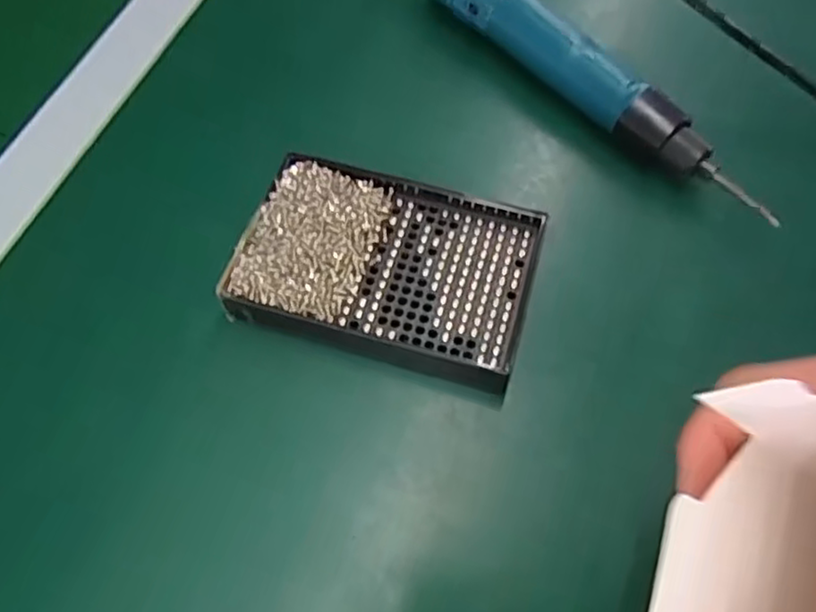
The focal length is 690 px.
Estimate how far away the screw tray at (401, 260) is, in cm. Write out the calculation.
Edges: (239, 238), (526, 309)
True span ≈ 14.4 cm
Span in pixels = √((526 - 239)² + (309 - 238)²) = 296 px
Depth = focal length · true span / span in pixels = 690 · 14.4 / 296 = 33.6 cm
